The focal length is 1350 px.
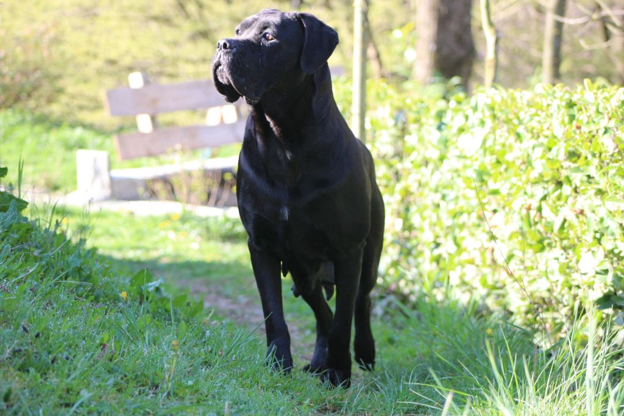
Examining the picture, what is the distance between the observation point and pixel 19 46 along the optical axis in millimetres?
27234

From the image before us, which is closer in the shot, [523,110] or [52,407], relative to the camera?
[52,407]

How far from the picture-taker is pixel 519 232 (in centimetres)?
859

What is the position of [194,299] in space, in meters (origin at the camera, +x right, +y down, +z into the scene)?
(-1.07, 0.83, 12.29)

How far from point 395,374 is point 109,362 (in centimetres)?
275

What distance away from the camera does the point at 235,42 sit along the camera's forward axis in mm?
6437

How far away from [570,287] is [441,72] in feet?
28.2

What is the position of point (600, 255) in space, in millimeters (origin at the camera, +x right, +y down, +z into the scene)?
(1579, 262, 7395)

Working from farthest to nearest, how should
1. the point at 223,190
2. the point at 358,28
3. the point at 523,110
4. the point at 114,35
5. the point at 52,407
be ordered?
the point at 114,35
the point at 223,190
the point at 358,28
the point at 523,110
the point at 52,407

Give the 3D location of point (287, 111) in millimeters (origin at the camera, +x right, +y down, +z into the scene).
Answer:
(-123, -492, 6879)

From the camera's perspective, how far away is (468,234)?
977 centimetres

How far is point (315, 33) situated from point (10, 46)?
65.8 feet

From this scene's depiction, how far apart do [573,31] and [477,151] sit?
26.2 meters

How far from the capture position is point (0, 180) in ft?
35.9

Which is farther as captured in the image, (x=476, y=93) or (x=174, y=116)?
(x=174, y=116)

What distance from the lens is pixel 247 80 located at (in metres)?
6.45

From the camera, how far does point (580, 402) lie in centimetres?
548

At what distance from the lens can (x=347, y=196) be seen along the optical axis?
691 cm

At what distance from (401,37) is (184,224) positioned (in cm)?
393

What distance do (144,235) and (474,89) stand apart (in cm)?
770

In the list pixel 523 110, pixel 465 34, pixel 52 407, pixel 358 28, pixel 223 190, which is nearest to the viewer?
pixel 52 407

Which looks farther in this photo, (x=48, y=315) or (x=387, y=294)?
(x=387, y=294)

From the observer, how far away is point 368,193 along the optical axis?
7.32 metres
